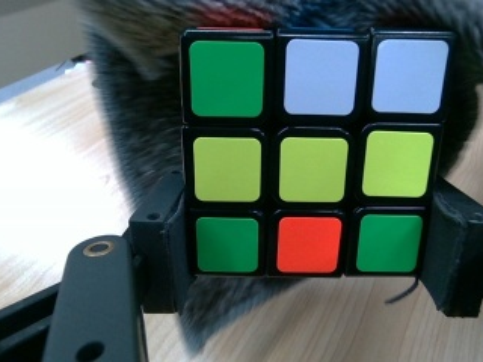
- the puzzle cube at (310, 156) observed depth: 8 centimeters.
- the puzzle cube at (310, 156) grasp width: 6 centimeters.
